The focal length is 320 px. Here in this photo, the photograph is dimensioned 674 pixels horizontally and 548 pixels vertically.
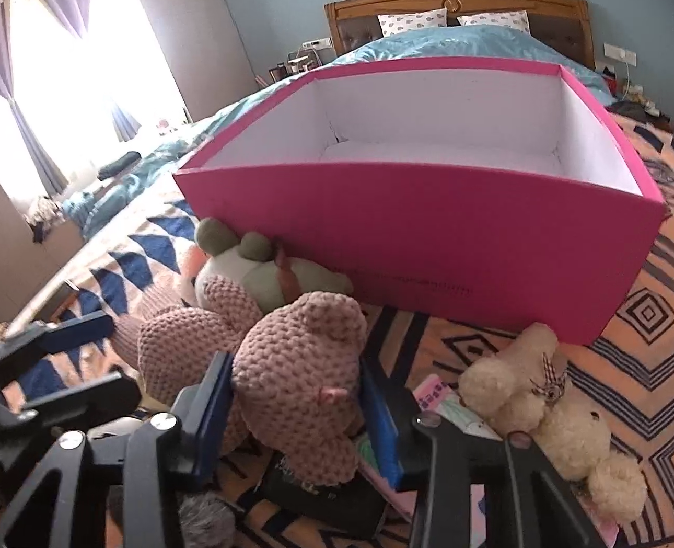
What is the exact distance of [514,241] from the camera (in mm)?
130

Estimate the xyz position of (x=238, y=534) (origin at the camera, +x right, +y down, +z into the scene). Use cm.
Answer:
(-4.7, 13.8, 12.3)

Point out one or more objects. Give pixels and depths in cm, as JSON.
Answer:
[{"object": "open pink box", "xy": [463, 242], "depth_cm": 14.5}, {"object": "cream plush toy", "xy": [553, 411], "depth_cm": 10.2}, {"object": "pink knitted plush toy", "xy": [301, 384], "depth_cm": 9.6}, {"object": "blue quilt", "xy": [438, 44], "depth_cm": 117.8}]

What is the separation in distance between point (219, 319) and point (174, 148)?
110.0 centimetres

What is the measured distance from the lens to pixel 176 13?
1.640m

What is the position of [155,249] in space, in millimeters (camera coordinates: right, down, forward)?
(-213, -30, 335)

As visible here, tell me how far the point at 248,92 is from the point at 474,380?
9.925 ft

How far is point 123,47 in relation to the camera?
154.8cm

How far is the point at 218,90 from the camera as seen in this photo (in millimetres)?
2227

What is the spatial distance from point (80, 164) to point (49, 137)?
34.6cm

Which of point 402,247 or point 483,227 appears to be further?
point 402,247

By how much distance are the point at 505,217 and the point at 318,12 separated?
2577 mm

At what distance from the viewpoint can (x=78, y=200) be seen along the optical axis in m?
1.532

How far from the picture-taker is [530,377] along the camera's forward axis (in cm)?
12.5

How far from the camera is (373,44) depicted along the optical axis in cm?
145.1

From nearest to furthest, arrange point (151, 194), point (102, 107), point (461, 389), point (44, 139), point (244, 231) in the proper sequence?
point (461, 389), point (244, 231), point (151, 194), point (44, 139), point (102, 107)

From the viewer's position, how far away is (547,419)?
0.101 meters

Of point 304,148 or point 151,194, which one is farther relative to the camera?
point 151,194
